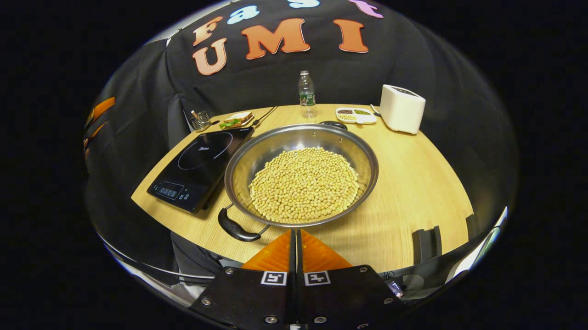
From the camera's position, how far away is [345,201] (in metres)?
0.231

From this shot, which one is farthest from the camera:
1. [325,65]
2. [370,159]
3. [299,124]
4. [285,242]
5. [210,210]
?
[325,65]

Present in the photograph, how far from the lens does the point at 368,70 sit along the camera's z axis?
54.4 cm

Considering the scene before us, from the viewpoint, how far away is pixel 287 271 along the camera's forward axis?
0.075 metres

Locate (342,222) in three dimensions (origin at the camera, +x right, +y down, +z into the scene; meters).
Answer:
(0.076, 0.100, 0.216)

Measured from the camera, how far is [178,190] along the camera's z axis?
26.0 centimetres

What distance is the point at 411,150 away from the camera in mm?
326

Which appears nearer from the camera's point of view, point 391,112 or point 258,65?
point 391,112

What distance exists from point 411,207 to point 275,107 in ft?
2.569

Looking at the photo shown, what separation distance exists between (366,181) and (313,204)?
0.099m

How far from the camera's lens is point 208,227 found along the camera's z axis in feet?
0.773

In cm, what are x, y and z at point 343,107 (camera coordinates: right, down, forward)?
(20.8, -29.8, 56.7)

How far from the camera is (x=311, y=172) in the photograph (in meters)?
0.299

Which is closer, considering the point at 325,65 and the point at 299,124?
the point at 299,124

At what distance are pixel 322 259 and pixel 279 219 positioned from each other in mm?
146

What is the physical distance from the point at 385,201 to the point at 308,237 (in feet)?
0.611

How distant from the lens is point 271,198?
0.261 m

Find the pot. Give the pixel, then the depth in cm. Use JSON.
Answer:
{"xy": [301, 174], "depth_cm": 29.8}
